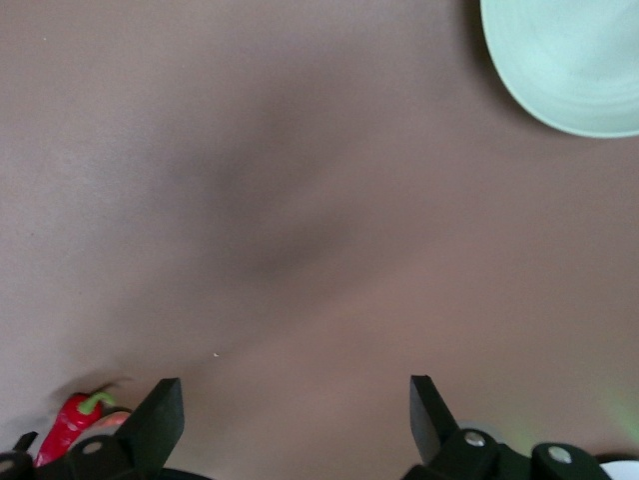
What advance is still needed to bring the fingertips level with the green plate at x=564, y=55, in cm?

12.6

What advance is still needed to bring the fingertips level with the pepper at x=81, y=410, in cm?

26.7

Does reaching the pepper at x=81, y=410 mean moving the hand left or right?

left

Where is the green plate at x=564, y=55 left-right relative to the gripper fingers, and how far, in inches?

right: 7.2

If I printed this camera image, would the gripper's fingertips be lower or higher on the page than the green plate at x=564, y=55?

lower

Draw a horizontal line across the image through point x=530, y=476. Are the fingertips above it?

yes

